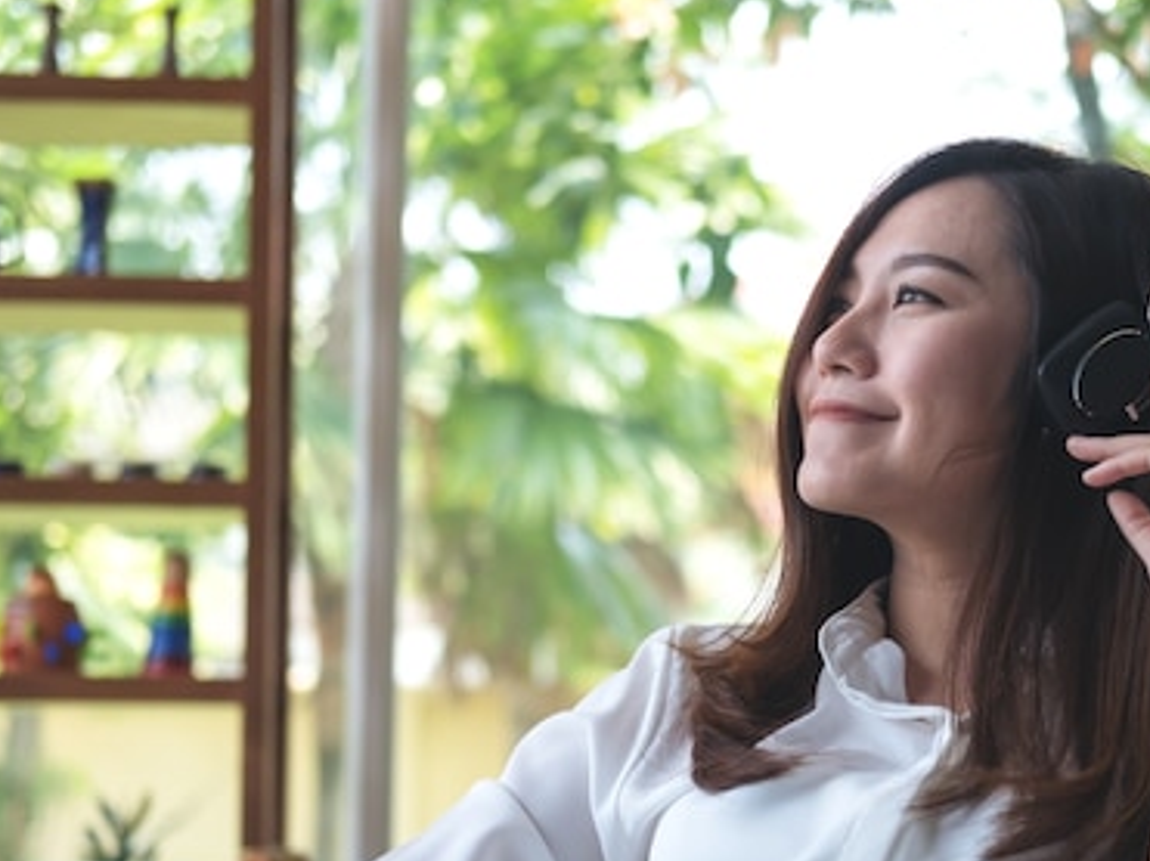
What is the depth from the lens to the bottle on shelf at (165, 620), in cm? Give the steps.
Edges: (168, 549), (168, 677)
True size parallel to the image plane ≈ 17.8 cm
Size in pixels = 677 − 549 = 128 px
Focal length ≈ 2660 px
Distance = focal length × true size ÷ size in pixels = 2660 × 17.8 ÷ 128 = 369.9 cm
